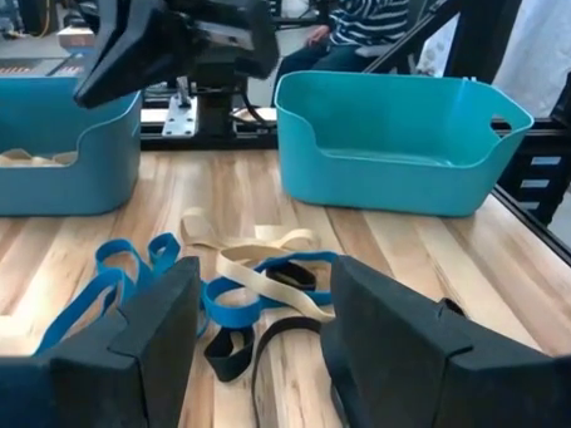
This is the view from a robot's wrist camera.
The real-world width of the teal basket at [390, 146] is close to 9.8 inches.
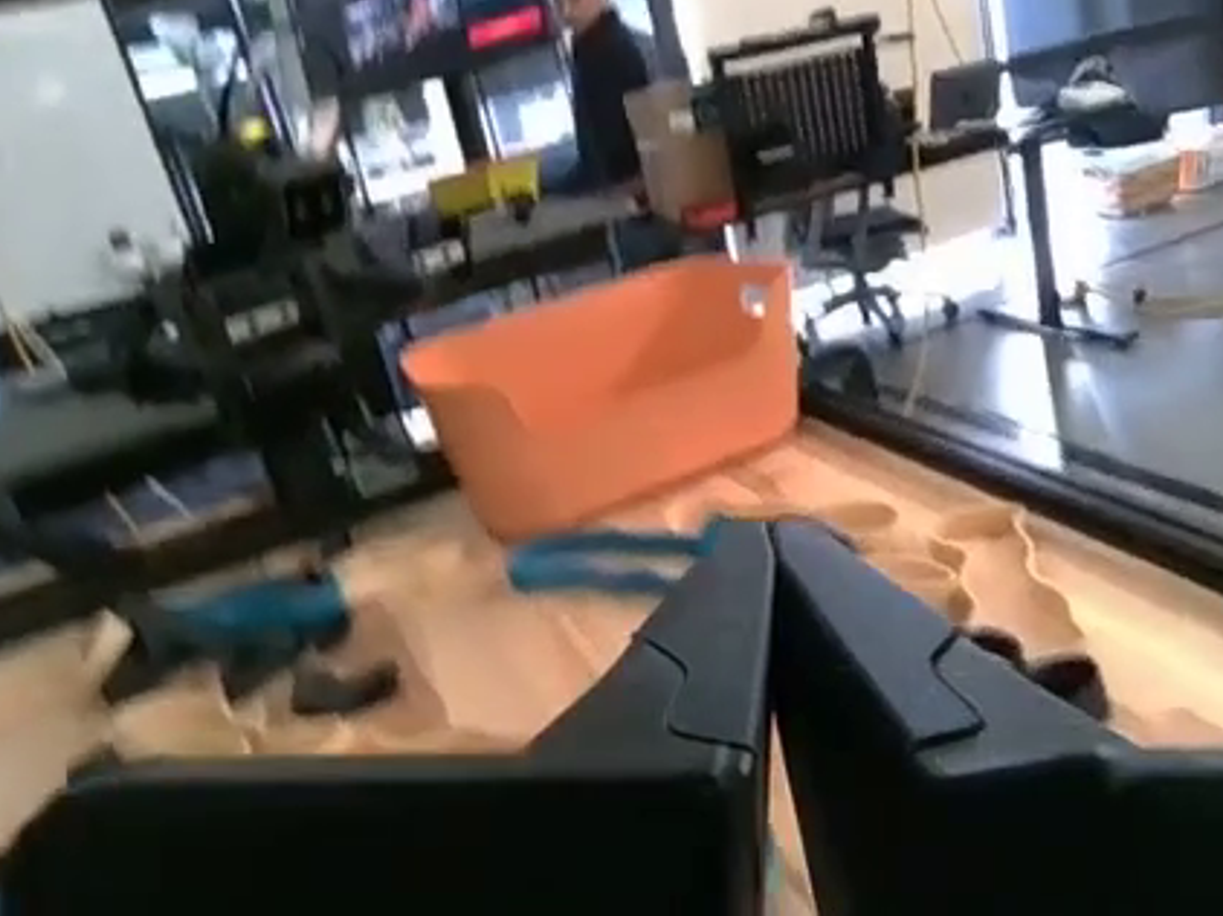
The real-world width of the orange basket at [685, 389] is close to 9.8 inches.
